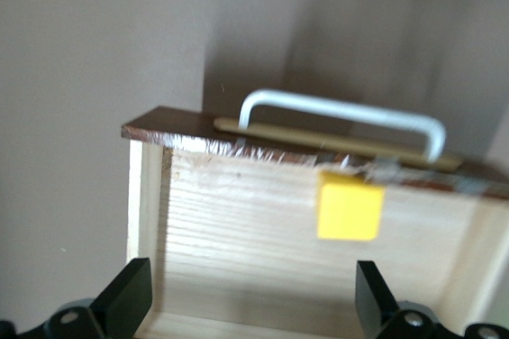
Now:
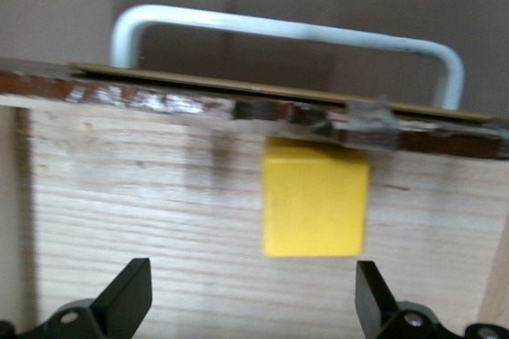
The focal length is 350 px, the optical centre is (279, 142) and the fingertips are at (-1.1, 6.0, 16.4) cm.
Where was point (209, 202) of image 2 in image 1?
[279, 200]
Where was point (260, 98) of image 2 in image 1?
[327, 152]
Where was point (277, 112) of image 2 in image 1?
[335, 160]
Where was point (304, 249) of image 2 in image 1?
[341, 235]
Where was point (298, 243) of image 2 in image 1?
[340, 231]
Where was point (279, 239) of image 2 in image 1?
[326, 229]
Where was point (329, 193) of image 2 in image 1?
[359, 205]
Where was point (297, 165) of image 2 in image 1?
[343, 190]
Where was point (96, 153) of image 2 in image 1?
[212, 167]
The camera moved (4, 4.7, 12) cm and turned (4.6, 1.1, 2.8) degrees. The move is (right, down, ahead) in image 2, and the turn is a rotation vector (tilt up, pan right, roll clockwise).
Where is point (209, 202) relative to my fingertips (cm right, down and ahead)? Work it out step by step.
In image 1: (279, 200)
Lens distortion: small
Without the rotation = (279, 200) rotated by (-4.6, -1.1, -2.8) degrees = (276, 229)
Disparity in x = 276 − 209 = 67 px
Pixels from centre = 276 − 279 = -3 px
Depth = (focal length × move right − pixels from centre × move ahead) ÷ disparity = (350 × 4 − (-3) × 12) ÷ 67 = (1400 − (-36)) ÷ 67 = 1436 ÷ 67 = 21.4 cm
Right of the camera = (x − centre x) × depth ÷ focal length = (209 − 279) × 21.4 ÷ 350 = -4.3 cm
Down from the camera = (y − centre y) × depth ÷ focal length = (202 − 142) × 21.4 ÷ 350 = 3.7 cm
Offset = (right, down, depth) − fingertips = (-4.3, 3.7, 21.4) − (-1.1, 6.0, 16.4) = (-3.2, -2.3, 5.0) cm
Between the fingers? no
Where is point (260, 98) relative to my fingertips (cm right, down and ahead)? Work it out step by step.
In image 1: (327, 152)
Lens distortion: small
Without the rotation = (327, 152) rotated by (-4.6, -1.1, -2.8) degrees = (322, 178)
Disparity in y = 178 − 98 = 80 px
Pixels from centre = 178 − 142 = 36 px
Depth = (focal length × move down − pixels from centre × move ahead) ÷ disparity = (350 × 4.7 − 36 × 12) ÷ 80 = (1645 − 432) ÷ 80 = 1213 ÷ 80 = 15.2 cm
Right of the camera = (x − centre x) × depth ÷ focal length = (260 − 279) × 15.2 ÷ 350 = -0.8 cm
Down from the camera = (y − centre y) × depth ÷ focal length = (98 − 142) × 15.2 ÷ 350 = -1.9 cm
Offset = (right, down, depth) − fingertips = (-0.8, -1.9, 15.2) − (-1.1, 6.0, 16.4) = (0.3, -7.9, -1.2) cm
Between the fingers? no
